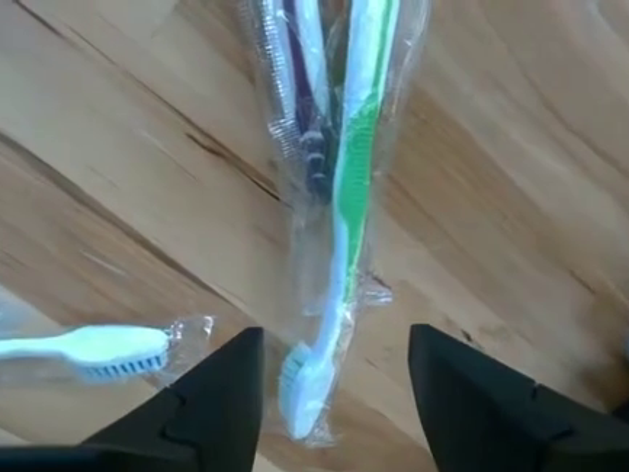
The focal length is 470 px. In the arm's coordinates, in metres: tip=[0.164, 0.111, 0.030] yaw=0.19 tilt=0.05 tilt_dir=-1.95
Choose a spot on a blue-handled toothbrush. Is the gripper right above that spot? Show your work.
Blue-handled toothbrush: pixel (2, 356)
Going straight down, the gripper lands at: (340, 288)
Error right in the picture ≈ -0.108 m
Error up in the picture ≈ -0.028 m
Picture right, in the arm's axes = (cos(yaw), sin(yaw)) = (cos(0.19), sin(0.19)) = (0.982, 0.189)
Picture up, in the arm's axes = (-sin(yaw), cos(yaw)) = (-0.189, 0.982)
Move = error right × picture right + error up × picture up = -0.108 × (0.982, 0.189) + (-0.028) × (-0.189, 0.982) = (-0.101, -0.048) m
Goal = tip + move = (0.164, 0.111) + (-0.101, -0.048) = (0.063, 0.063) m
Length of the move = √((-0.101)² + (-0.048)²) = 0.112 m
Lined up (within 0.02 m)? 0.112 ≥ 0.02, so no
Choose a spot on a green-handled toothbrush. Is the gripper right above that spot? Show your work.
Green-handled toothbrush: pixel (337, 218)
Going straight down, the gripper lands at: (340, 288)
Error right in the picture ≈ -0.001 m
Error up in the picture ≈ 0.021 m
Picture right, in the arm's axes = (cos(yaw), sin(yaw)) = (cos(0.19), sin(0.19)) = (0.982, 0.189)
Picture up, in the arm's axes = (-sin(yaw), cos(yaw)) = (-0.189, 0.982)
Move = error right × picture right + error up × picture up = -0.001 × (0.982, 0.189) + 0.021 × (-0.189, 0.982) = (-0.005, 0.020) m
Goal = tip + move = (0.164, 0.111) + (-0.005, 0.020) = (0.159, 0.131) m
Length of the move = √((-0.005)² + 0.020²) = 0.021 m
Lined up (within 0.02 m)? 0.021 ≥ 0.02, so no
